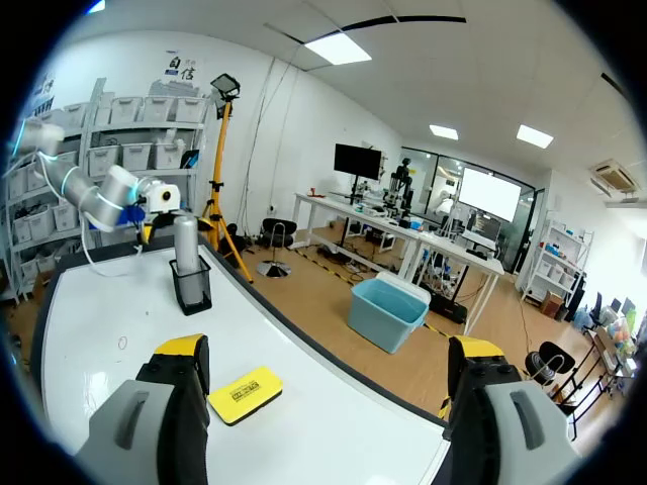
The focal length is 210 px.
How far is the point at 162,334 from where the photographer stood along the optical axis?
0.285 meters

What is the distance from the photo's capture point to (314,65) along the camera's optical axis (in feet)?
7.308

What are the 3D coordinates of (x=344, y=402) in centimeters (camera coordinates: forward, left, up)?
(26.7, -2.4, -24.2)

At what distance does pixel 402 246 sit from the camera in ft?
12.807

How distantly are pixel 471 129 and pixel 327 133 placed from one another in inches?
111.14

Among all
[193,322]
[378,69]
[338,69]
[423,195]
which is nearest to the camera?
[193,322]

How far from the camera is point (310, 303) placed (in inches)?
70.76

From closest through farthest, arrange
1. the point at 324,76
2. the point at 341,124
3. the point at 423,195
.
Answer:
the point at 324,76, the point at 341,124, the point at 423,195

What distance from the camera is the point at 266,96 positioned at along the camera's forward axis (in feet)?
7.220

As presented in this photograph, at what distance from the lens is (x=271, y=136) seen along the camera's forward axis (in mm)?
2529

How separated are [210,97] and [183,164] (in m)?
0.759

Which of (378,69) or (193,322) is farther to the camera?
(378,69)

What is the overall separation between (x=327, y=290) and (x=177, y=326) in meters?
1.758

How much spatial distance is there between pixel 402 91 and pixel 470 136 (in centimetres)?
195.3

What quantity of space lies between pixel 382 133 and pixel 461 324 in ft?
14.411

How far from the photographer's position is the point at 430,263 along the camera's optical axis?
2.564 m

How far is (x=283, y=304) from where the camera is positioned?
5.610 feet

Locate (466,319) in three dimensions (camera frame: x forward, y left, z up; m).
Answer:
(1.798, -1.440, -0.757)

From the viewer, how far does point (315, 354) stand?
35.9cm

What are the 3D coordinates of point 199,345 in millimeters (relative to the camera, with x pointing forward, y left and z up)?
(72, 55, -42)

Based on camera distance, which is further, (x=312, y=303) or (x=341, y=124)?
(x=341, y=124)

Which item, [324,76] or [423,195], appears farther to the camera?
[423,195]

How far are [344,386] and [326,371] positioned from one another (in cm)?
4.3
